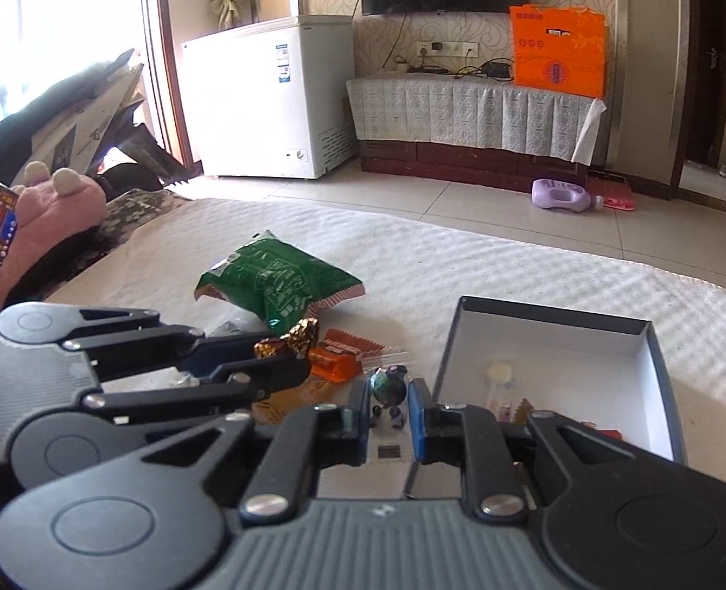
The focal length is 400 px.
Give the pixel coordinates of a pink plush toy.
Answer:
(49, 213)

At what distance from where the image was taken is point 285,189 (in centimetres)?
202.1

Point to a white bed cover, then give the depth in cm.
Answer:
(488, 261), 45.0 cm

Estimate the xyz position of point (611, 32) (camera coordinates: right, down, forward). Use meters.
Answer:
(1.212, -1.309, 1.390)

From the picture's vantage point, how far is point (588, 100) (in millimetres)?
1336

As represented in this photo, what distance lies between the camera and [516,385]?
0.29 meters

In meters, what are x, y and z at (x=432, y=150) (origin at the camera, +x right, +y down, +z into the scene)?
(0.333, -0.710, 1.861)

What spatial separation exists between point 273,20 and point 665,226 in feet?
6.84

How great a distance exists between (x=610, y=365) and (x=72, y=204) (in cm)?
79.5

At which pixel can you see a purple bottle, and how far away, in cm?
(564, 195), 154.3 cm

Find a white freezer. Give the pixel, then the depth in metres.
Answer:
(271, 99), 1.831 metres

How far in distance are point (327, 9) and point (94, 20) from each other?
142.4 cm

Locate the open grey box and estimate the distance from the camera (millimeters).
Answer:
(651, 370), 256 millimeters

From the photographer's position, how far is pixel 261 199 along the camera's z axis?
1945 millimetres

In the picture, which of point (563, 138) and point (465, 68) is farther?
point (465, 68)

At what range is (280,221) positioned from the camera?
0.59 metres

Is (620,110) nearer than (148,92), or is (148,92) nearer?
(620,110)

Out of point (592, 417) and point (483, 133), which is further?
point (483, 133)

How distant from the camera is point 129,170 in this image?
1.29m

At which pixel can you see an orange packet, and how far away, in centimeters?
[344, 356], 31.0 centimeters

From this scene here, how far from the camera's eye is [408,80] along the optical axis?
170.9 cm

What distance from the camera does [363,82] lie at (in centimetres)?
178.9

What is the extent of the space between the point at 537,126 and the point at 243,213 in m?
1.45
